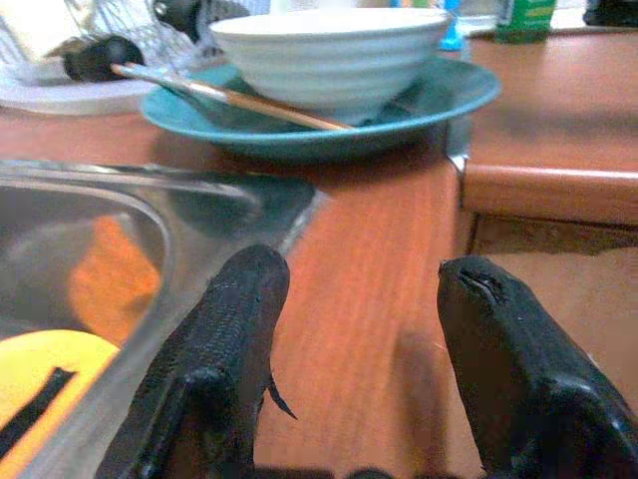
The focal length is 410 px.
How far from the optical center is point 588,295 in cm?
29.1

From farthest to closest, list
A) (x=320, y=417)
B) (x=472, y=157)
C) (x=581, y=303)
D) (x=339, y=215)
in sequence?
(x=581, y=303), (x=472, y=157), (x=339, y=215), (x=320, y=417)

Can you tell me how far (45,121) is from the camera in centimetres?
38.8

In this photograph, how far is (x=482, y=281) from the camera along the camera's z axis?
0.272 ft

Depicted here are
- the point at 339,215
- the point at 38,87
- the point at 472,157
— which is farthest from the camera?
the point at 38,87

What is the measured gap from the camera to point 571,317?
307mm

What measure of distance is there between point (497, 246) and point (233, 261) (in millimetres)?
240

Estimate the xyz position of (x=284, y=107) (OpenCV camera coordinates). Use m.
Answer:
(-0.023, -0.083, 0.249)

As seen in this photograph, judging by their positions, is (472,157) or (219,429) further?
(472,157)

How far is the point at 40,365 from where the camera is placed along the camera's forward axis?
0.30 meters

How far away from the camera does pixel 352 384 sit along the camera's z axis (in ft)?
0.39

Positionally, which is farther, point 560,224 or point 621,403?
point 560,224

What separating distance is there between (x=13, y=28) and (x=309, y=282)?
0.51 meters

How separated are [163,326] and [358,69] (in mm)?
171

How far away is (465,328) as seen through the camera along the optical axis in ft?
0.28

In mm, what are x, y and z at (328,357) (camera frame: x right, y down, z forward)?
(2, 37, 126)

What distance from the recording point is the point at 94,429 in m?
0.10

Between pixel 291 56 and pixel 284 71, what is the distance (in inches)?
0.47

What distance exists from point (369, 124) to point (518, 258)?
0.14 metres

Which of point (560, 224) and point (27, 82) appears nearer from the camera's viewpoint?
point (560, 224)

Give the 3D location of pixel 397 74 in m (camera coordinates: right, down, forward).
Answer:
(0.046, -0.100, 0.239)

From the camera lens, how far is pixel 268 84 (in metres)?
0.24

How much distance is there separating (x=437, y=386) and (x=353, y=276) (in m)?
0.05
